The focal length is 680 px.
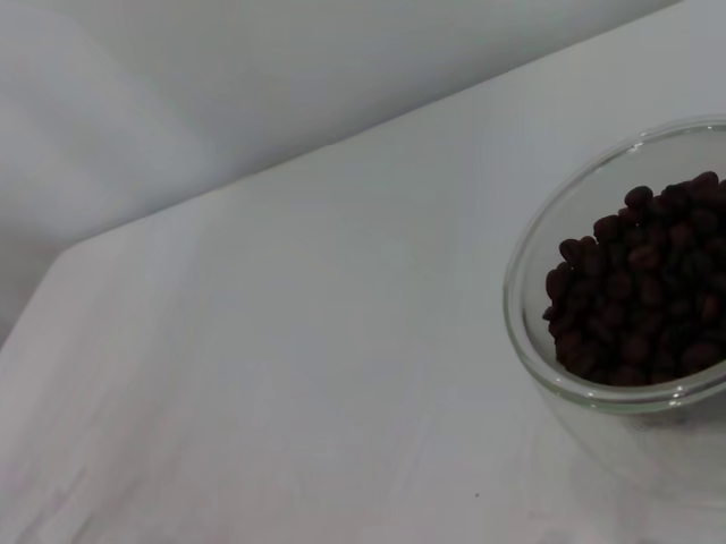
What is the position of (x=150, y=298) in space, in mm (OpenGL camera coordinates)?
(-189, -21, -591)

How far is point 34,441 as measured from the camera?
0.591 meters

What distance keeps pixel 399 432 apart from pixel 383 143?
223 mm

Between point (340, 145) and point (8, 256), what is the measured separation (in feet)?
1.999

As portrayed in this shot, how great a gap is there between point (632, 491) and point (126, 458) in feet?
1.152

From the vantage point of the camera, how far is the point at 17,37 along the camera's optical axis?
53.5cm

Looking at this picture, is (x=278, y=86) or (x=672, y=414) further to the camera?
(x=278, y=86)

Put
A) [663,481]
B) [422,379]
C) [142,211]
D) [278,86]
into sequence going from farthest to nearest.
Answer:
[142,211], [278,86], [422,379], [663,481]

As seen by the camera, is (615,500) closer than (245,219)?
Yes

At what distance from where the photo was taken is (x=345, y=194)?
0.463 metres

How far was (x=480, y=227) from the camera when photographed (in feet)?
1.150

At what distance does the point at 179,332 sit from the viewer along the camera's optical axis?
20.37 inches

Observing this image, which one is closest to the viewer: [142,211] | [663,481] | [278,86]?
[663,481]

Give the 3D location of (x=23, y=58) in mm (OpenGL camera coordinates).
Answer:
(-278, 172, -554)

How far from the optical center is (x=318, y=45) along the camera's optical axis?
1.542 feet

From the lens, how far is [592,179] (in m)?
0.207

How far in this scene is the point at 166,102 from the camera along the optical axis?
22.08 inches

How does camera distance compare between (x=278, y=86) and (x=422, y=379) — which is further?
(x=278, y=86)

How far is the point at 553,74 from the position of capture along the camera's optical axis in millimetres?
381

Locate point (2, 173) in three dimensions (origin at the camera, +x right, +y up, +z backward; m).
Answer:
(-0.384, 0.104, -0.724)

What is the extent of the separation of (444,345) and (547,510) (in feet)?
0.317

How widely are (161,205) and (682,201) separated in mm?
590

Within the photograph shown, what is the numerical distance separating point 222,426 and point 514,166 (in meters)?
0.225
